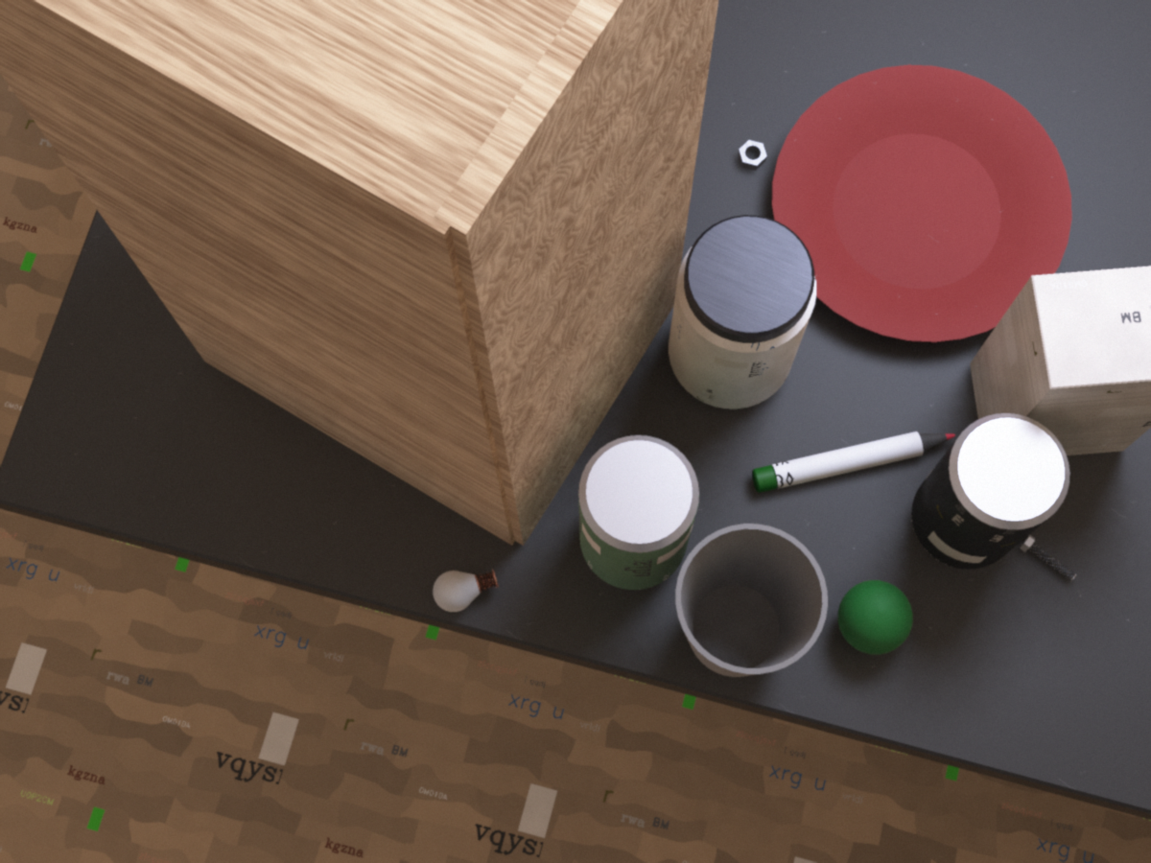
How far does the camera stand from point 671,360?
105.4 cm

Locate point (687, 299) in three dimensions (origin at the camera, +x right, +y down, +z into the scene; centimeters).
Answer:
(6.3, -7.4, 94.7)

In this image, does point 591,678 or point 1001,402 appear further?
point 591,678

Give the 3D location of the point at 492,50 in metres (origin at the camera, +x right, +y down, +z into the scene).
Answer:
(-0.028, -0.130, 0.575)

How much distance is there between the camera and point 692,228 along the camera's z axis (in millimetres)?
1095

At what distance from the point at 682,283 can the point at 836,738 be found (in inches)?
32.53

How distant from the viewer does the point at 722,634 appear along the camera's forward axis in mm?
1019

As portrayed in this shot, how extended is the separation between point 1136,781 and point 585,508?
0.373m

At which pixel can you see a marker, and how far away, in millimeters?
(845,460), 1037 millimeters

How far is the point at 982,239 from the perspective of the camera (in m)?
1.087

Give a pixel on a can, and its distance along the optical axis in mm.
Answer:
(636,511), 919 mm

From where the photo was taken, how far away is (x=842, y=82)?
1099 millimetres

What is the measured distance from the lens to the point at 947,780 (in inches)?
64.91

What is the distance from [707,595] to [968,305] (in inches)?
9.80

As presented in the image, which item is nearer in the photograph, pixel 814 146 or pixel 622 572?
pixel 622 572

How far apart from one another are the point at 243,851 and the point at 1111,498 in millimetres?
954

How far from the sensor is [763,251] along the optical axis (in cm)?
94.3

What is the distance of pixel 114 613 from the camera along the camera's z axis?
1.700 m
